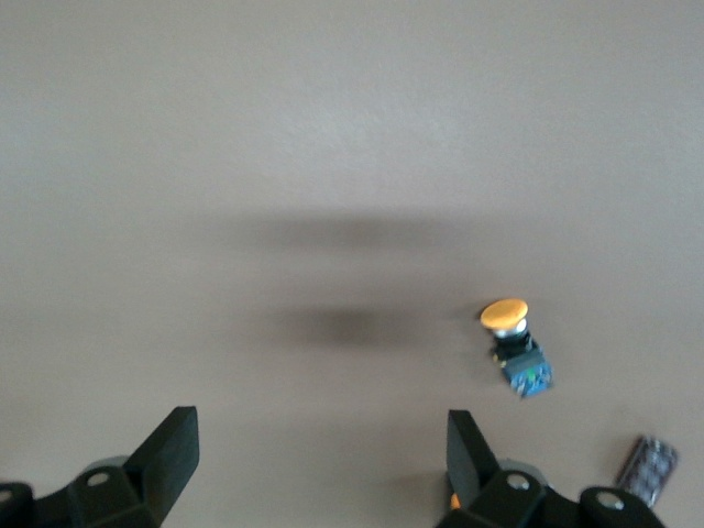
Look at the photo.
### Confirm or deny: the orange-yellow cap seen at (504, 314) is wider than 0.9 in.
Yes.

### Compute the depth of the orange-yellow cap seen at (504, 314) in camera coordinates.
35.6 cm.

